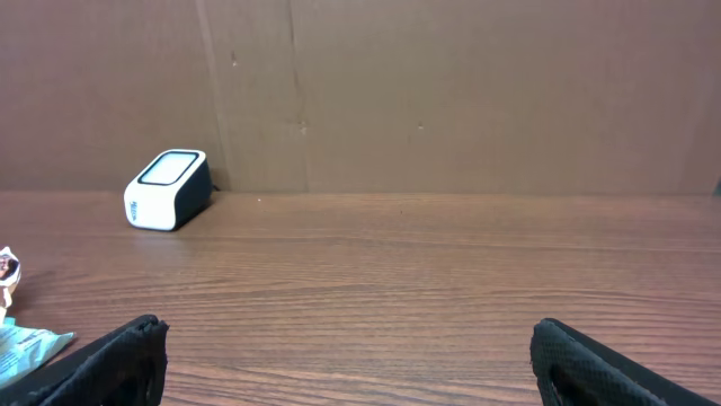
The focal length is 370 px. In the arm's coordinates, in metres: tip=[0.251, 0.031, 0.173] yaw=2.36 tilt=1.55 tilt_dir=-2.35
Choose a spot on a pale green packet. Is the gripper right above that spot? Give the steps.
Pale green packet: at (30, 345)
Spot straight below the gripper: below the image
Gap right in the image ≈ -0.293 m
Gap up in the image ≈ 0.156 m
Image right, in the arm's axes = (cos(yaw), sin(yaw)) = (cos(2.36), sin(2.36)) = (-0.710, 0.704)
Image up, in the arm's axes = (-sin(yaw), cos(yaw)) = (-0.704, -0.710)
Move = gap right × image right + gap up × image up = -0.293 × (-0.710, 0.704) + 0.156 × (-0.704, -0.710) = (0.098, -0.317) m
Target = tip + move = (0.251, 0.031) + (0.098, -0.317) = (0.349, -0.286) m
Distance to move = √(0.098² + (-0.317)²) = 0.332 m
Lined up (within 0.02 m)? 0.332 ≥ 0.02, so no
